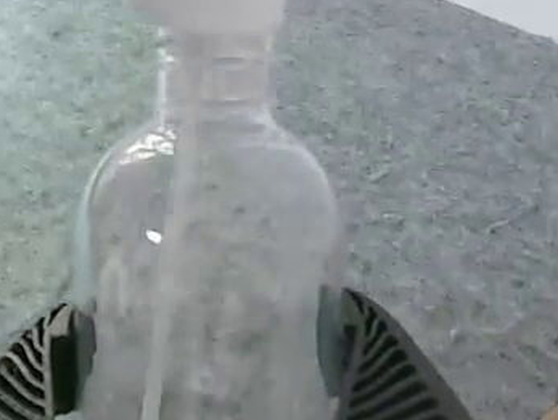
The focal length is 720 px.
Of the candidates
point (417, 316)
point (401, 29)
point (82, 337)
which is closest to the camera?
point (82, 337)

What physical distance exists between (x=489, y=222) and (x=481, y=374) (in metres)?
0.07

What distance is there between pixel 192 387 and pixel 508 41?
14.04 inches

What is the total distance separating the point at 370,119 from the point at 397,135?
0.02 m

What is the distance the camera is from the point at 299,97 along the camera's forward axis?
376 millimetres

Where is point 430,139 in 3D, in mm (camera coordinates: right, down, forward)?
(73, -35, 356)

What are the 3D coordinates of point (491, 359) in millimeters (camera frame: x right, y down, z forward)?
(78, 55, 277)

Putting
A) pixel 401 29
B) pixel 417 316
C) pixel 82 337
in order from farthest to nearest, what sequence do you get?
pixel 401 29 → pixel 417 316 → pixel 82 337

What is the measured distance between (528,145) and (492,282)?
88 mm

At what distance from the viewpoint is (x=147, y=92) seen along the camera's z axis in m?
0.37

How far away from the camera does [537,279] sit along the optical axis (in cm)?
30.4

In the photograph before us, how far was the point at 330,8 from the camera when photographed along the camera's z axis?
0.44 metres

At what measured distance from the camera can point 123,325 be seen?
0.382ft

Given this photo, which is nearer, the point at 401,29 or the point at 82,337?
the point at 82,337

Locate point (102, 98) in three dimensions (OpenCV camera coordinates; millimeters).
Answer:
(-90, -56, 363)

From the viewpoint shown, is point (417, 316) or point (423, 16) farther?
point (423, 16)

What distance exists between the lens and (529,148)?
1.163 feet

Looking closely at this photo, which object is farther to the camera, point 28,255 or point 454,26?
point 454,26

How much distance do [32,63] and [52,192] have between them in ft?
0.32

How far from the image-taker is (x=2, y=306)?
0.920 ft

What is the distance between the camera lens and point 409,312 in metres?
0.29

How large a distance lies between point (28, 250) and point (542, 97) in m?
0.27

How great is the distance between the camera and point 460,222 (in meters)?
0.32
